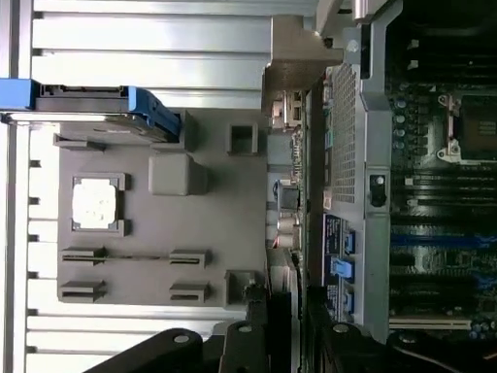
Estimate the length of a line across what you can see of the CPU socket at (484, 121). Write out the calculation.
Physical size: about 7.3 cm
Edge pixels: (484, 164), (485, 92)
Size in pixels = sqrt((485 - 484)^2 + (164 - 92)^2) = 72 px
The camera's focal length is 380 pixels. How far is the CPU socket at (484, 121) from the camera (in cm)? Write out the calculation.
Depth = focal length * physical size / size in pixels = 380 * 7.3 / 72 = 38.5 cm
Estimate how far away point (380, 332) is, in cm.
23.7
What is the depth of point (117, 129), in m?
0.294
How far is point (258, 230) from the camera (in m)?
0.403
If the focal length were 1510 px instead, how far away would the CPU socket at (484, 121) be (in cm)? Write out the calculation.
Depth = focal length * physical size / size in pixels = 1510 * 7.3 / 72 = 153.1 cm
